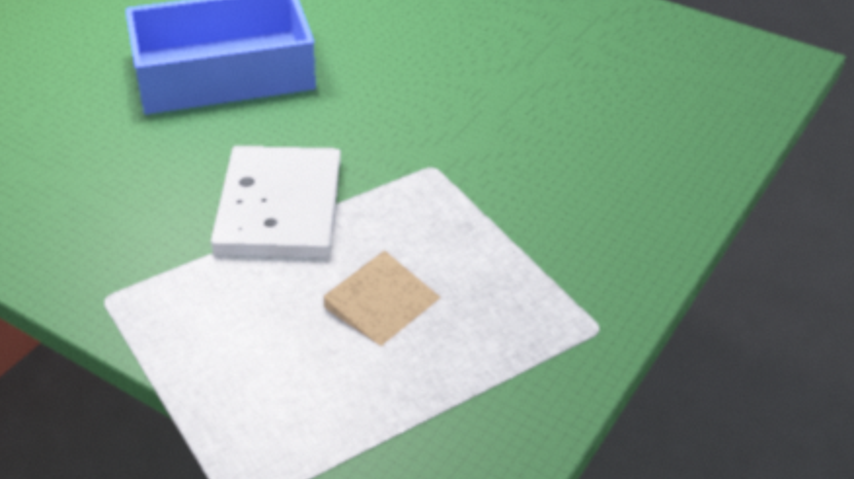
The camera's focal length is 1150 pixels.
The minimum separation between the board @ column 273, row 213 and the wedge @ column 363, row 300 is 1.8 inches.
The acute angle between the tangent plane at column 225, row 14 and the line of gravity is 0 degrees.
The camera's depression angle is 43 degrees.
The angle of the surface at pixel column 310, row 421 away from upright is 90 degrees.
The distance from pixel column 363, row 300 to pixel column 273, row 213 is 6.0 inches.
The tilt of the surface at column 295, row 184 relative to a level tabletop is 0 degrees.
